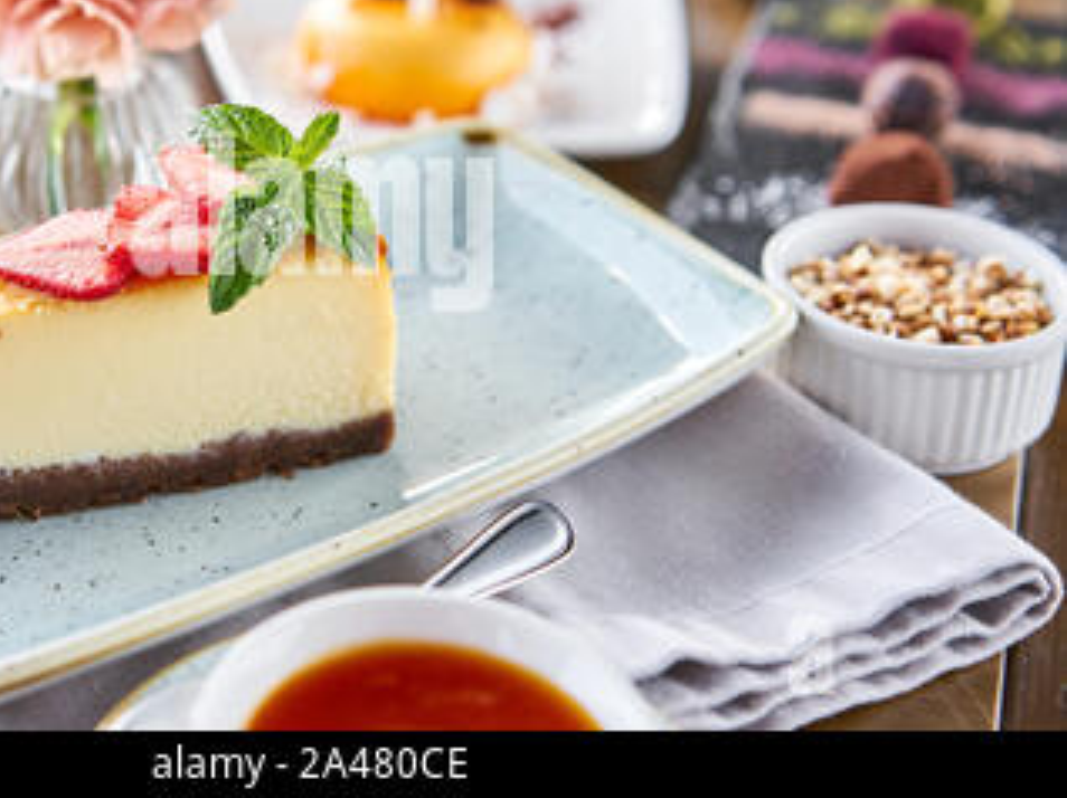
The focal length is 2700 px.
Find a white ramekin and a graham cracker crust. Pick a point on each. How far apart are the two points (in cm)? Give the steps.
White ramekin: at (414, 625), depth: about 43.8 cm
Graham cracker crust: at (65, 487), depth: about 50.8 cm
Gap in the image plane: about 6.5 cm
Depth gap = 50.8 - 43.8 = 7.0 cm
Straight-line distance = sqrt(gap in the image plane^2 + depth gap^2) = sqrt(6.5^2 + 7.0^2) = 9.6 cm
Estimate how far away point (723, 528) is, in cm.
50.4
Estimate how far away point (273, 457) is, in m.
0.520
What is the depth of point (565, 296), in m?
0.557
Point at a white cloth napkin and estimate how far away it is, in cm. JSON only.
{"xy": [723, 578], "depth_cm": 49.2}
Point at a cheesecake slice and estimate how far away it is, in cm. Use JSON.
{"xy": [85, 377], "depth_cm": 50.4}
